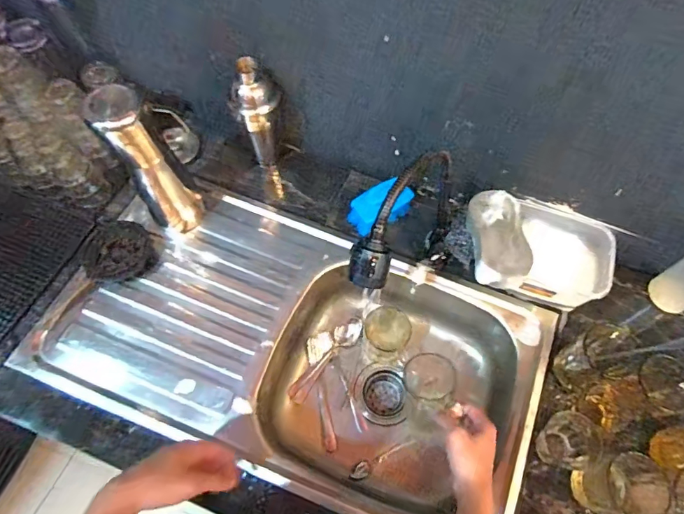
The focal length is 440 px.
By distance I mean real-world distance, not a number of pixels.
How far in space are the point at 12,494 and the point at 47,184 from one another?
111.2 cm

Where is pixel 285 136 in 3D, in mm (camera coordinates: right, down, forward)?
(-99, -217, 818)

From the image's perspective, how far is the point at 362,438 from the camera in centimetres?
74.4

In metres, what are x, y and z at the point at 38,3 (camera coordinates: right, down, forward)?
(-0.486, -0.405, 0.766)

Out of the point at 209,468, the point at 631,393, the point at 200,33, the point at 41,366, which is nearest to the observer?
the point at 209,468

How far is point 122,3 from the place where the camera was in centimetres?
78.1

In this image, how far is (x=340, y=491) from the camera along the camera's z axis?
619mm

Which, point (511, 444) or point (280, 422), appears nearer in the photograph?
point (511, 444)

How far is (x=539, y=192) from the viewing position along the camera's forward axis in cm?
70.4

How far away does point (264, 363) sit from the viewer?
2.209 feet

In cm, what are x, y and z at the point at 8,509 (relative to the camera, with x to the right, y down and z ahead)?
(-96.9, 73.9, 133.4)

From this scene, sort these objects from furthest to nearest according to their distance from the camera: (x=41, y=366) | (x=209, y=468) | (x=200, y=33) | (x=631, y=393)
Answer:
(x=200, y=33) > (x=41, y=366) > (x=631, y=393) > (x=209, y=468)

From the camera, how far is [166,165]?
0.714 meters

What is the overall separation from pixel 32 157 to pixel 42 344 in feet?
0.963

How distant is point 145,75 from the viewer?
870mm

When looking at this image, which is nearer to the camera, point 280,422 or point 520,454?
point 520,454

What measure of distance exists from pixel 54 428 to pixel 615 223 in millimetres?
892

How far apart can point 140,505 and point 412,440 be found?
1.364 feet

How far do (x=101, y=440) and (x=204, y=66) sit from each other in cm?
63.4

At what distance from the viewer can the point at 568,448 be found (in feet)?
1.964

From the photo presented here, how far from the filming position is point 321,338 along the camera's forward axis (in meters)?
0.802

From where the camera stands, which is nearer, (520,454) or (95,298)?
(520,454)

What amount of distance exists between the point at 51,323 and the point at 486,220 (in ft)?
2.218
